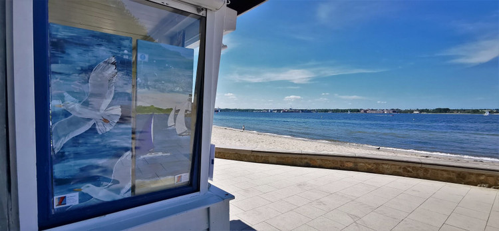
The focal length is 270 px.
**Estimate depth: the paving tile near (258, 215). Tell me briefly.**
3.79 m, roughly.

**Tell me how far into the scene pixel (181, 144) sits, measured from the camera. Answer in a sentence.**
I'd say 2.29 m.

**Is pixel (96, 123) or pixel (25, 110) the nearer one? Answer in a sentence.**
Pixel (25, 110) is closest.

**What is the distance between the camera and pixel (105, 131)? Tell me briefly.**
Somewhere near 1.93 m.

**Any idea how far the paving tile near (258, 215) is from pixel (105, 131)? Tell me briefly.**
Straight line: 2.55 m.

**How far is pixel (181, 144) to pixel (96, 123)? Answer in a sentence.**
The distance is about 0.67 m.

